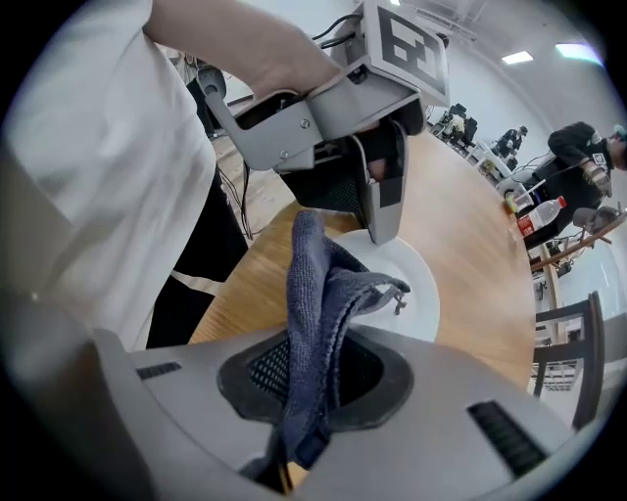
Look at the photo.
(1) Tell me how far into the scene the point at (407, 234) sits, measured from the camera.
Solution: 7.1 in
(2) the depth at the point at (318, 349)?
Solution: 2.9 in
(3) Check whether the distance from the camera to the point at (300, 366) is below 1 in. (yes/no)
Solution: No
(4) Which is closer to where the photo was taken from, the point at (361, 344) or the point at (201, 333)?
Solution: The point at (361, 344)
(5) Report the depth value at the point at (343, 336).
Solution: 3.0 in
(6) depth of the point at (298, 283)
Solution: 3.3 in
